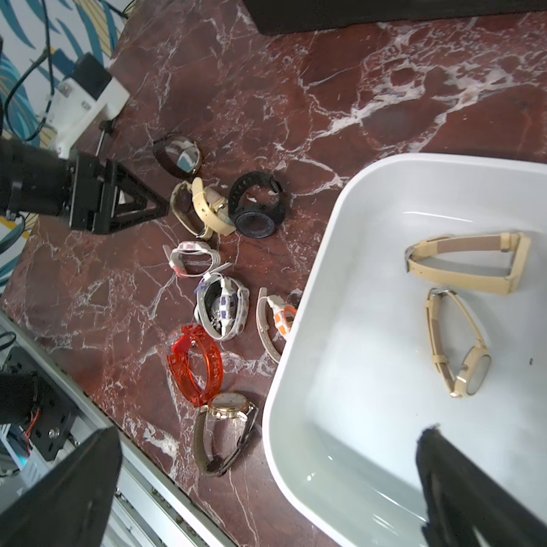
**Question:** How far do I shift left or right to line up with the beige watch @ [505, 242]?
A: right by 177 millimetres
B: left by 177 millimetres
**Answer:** A

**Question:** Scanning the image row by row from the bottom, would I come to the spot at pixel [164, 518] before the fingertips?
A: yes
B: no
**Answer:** A

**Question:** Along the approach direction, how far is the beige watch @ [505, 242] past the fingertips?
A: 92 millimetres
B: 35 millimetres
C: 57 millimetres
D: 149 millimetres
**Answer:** D

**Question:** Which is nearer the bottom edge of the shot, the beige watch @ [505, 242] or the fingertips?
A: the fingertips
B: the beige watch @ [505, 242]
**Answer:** A

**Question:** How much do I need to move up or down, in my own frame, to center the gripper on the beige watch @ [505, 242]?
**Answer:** up by 4 millimetres

